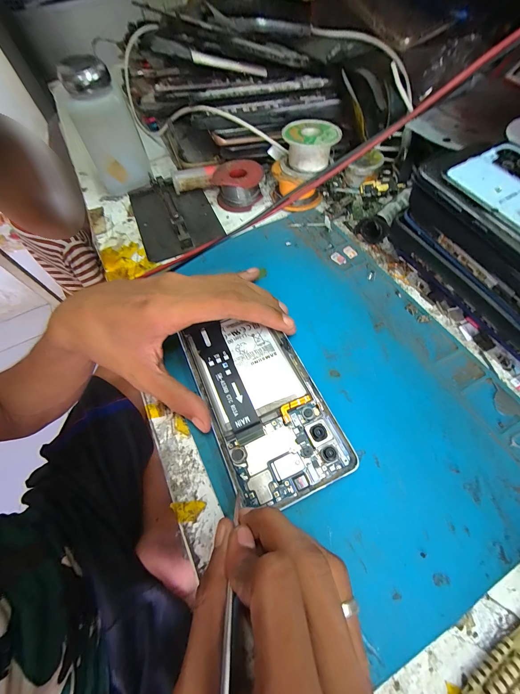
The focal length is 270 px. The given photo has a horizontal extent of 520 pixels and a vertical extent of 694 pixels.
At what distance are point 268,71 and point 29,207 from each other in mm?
1117

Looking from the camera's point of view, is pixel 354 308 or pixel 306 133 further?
pixel 306 133

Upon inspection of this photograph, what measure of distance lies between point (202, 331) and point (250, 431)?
0.083 metres

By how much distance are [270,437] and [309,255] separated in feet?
0.551

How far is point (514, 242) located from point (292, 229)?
0.169 metres

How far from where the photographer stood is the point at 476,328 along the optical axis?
0.201 meters

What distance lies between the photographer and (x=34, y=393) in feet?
0.831

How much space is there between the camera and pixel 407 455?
16.3cm

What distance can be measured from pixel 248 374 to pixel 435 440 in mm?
124

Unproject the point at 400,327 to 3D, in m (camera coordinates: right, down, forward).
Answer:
(0.107, -0.015, 0.204)

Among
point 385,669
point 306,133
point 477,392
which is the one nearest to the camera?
point 385,669

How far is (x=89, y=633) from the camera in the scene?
11.36 inches

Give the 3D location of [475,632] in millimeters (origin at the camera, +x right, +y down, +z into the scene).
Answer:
(102, 135, 126)

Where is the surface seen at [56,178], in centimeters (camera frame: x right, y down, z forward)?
(-65.5, -54.2, 85.6)

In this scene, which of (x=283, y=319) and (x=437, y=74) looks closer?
(x=283, y=319)

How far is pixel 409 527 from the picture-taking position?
0.478ft

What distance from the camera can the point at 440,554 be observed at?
0.458ft

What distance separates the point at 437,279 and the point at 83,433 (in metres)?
0.517

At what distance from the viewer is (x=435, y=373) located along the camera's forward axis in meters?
0.184

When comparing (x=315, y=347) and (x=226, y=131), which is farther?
(x=226, y=131)

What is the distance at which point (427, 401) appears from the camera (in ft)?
0.572

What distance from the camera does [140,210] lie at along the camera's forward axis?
0.292 meters

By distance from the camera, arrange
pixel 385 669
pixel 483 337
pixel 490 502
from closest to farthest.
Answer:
1. pixel 385 669
2. pixel 490 502
3. pixel 483 337
